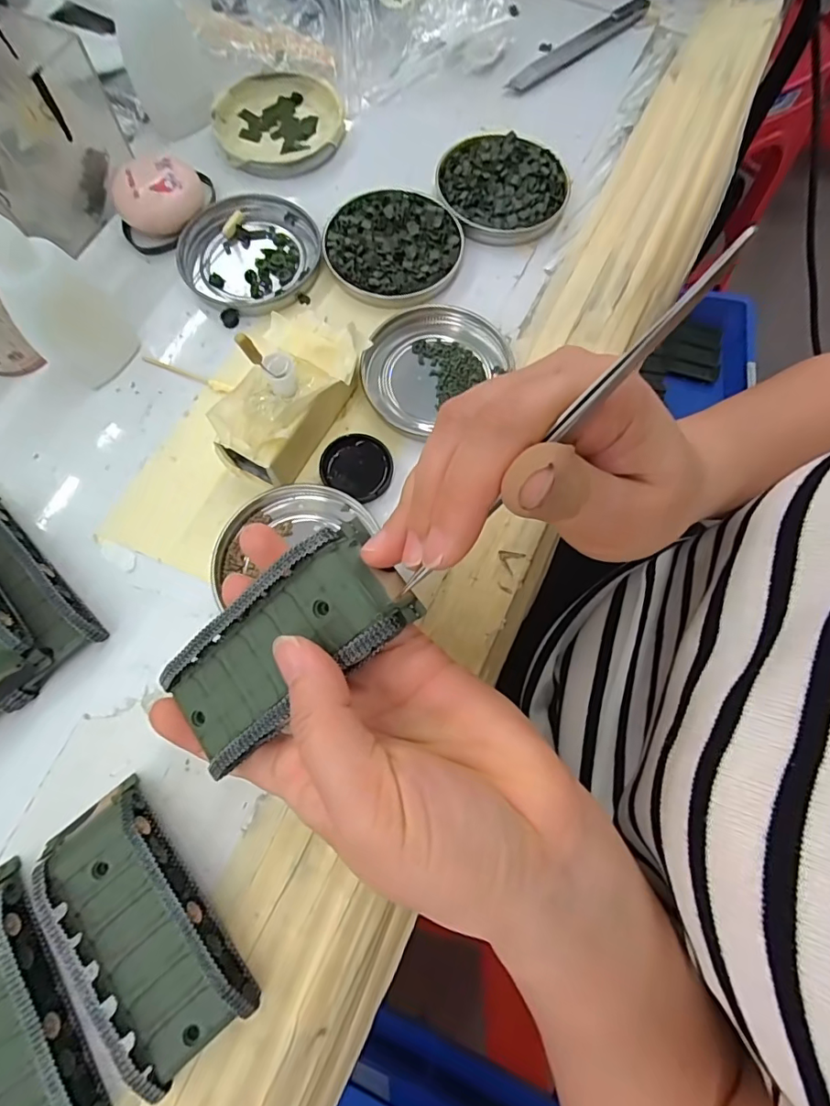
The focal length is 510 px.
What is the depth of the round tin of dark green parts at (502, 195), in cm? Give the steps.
Edges: (436, 187), (569, 187)
Real size ≈ 8.0 cm
Size in the image = 569 − 436 = 133 px
Depth = focal length × real size ÷ size in the image = 510 × 8.0 ÷ 133 = 30.7 cm
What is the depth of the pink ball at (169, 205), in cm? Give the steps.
Edges: (111, 195), (215, 195)
Real size ≈ 6.0 cm
Size in the image = 215 − 111 = 104 px
Depth = focal length × real size ÷ size in the image = 510 × 6.0 ÷ 104 = 29.4 cm
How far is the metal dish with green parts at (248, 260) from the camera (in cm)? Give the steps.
Edges: (175, 254), (322, 254)
Real size ≈ 8.5 cm
Size in the image = 322 − 175 = 147 px
Depth = focal length × real size ÷ size in the image = 510 × 8.5 ÷ 147 = 29.5 cm
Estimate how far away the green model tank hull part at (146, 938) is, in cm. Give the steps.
Edges: (67, 826), (199, 1053)
Real size ≈ 9.9 cm
Size in the image = √((199 − 67)² + (1053 − 826)²) = 263 px
Depth = focal length × real size ÷ size in the image = 510 × 9.9 ÷ 263 = 19.2 cm
